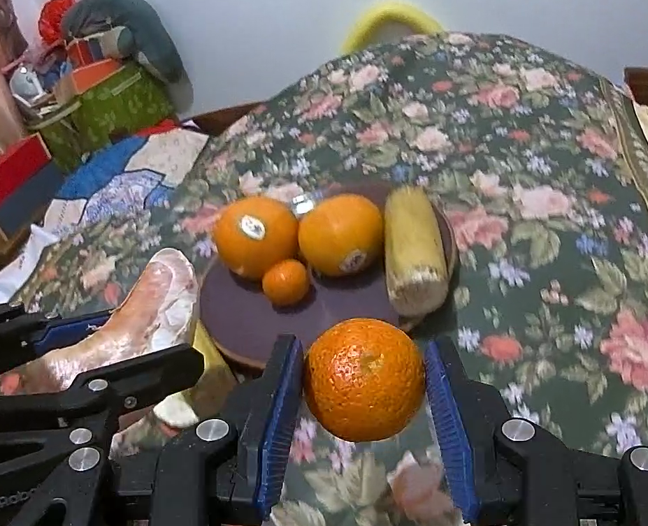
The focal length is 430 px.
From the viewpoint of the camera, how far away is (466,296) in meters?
0.267

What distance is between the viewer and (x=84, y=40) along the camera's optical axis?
1385 mm

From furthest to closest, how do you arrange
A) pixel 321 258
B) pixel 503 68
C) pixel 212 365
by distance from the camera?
pixel 503 68
pixel 321 258
pixel 212 365

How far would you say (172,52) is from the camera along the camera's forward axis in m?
1.506

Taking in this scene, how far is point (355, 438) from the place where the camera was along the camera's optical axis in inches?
4.37

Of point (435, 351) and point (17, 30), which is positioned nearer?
point (435, 351)

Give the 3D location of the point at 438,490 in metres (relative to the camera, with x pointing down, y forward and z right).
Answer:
(0.108, 0.179, 0.052)

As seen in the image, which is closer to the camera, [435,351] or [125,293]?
[435,351]

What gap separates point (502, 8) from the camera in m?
1.150

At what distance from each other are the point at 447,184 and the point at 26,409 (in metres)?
0.357

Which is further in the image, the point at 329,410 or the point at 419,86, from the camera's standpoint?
the point at 419,86

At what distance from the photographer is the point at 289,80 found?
156.5cm

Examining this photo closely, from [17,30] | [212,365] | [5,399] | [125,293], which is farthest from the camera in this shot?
[17,30]

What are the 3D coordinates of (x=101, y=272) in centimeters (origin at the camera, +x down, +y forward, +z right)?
(1.1, 38.7, -22.0)

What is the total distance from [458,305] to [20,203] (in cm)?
117.3

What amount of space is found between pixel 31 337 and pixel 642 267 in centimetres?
36.6

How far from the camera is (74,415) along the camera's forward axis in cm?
11.0

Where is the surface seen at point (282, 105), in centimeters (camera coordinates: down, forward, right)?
(-25.7, 67.8, -7.1)

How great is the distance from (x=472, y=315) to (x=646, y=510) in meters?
0.213

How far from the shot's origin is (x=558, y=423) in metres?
0.190

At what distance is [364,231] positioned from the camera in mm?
287

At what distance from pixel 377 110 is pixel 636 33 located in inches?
48.80

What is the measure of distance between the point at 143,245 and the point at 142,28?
1.451 m
